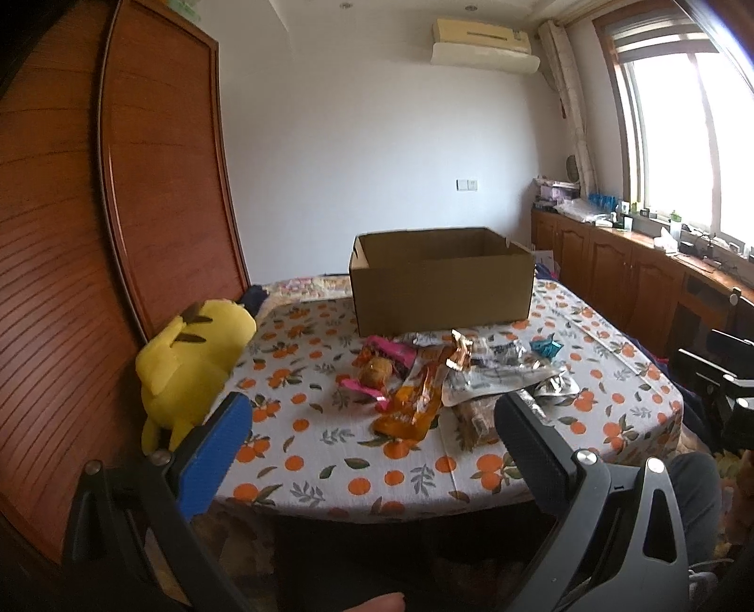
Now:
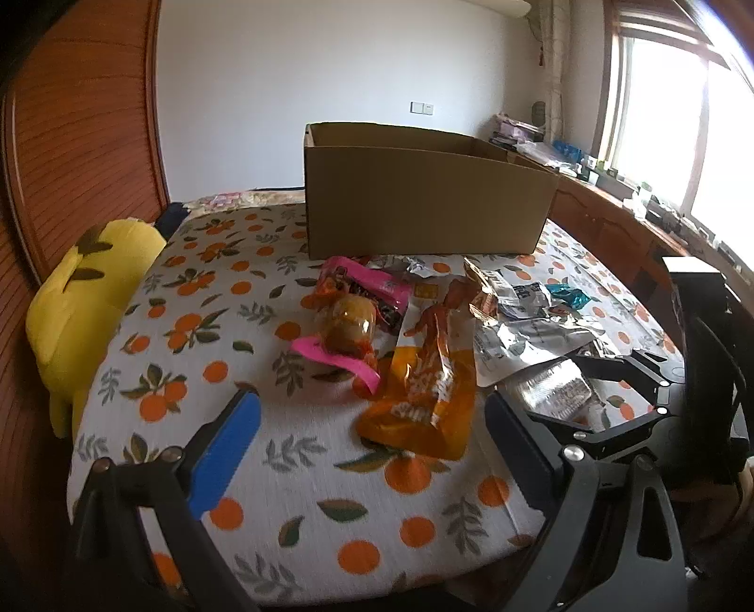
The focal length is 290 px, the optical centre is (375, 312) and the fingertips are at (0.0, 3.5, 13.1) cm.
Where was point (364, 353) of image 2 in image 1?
[380, 387]
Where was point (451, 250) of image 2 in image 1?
[459, 325]
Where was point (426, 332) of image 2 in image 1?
[422, 378]
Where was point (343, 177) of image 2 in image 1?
[375, 287]
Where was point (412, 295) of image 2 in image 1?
[419, 357]
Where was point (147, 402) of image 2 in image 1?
[255, 412]
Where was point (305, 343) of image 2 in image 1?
[348, 381]
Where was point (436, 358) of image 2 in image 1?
[421, 390]
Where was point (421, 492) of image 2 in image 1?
[401, 458]
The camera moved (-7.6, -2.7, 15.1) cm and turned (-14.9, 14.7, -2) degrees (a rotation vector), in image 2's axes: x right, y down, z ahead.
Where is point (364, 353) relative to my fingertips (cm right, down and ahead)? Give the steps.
Match in image 1: (380, 387)
Lens distortion: small
Corrected for the turn = (380, 387) rotated by (14.9, -14.7, 2) degrees = (304, 309)
Parallax in x = 304 - 364 = -60 px
Pixels from centre = 304 - 375 = -71 px
Depth = (focal length × move right - pixels from centre × move ahead) / parallax = (290 × (-7.6) - (-71) × 15.1) / (-60) = (-2204 - (-1072.1)) / (-60) = -1131.9 / (-60) = 18.9 cm
Right of the camera = (x - centre x) × depth / focal length = (364 - 375) × 18.9 / 290 = -0.7 cm
Down from the camera = (y - centre y) × depth / focal length = (353 - 312) × 18.9 / 290 = 2.7 cm
From the fingertips = (right, down, depth) - fingertips = (-0.7, 2.7, 18.9) - (0.0, 3.5, 13.1) = (-0.7, -0.8, 5.8) cm
Between the fingers? no
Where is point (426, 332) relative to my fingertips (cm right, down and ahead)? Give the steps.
Match in image 1: (422, 378)
Lens distortion: small
Corrected for the turn = (422, 378) rotated by (14.9, -14.7, 2) degrees = (346, 301)
Parallax in x = 346 - 426 = -80 px
Pixels from centre = 346 - 375 = -29 px
Depth = (focal length × move right - pixels from centre × move ahead) / parallax = (290 × (-7.6) - (-29) × 15.1) / (-80) = (-2204 - (-437.9)) / (-80) = -1766.1 / (-80) = 22.1 cm
Right of the camera ≈ 4.0 cm
Down from the camera ≈ 1.6 cm
From the fingertips = (right, down, depth) - fingertips = (4.0, 1.6, 22.1) - (0.0, 3.5, 13.1) = (4.0, -1.9, 9.0) cm
Between the fingers? no
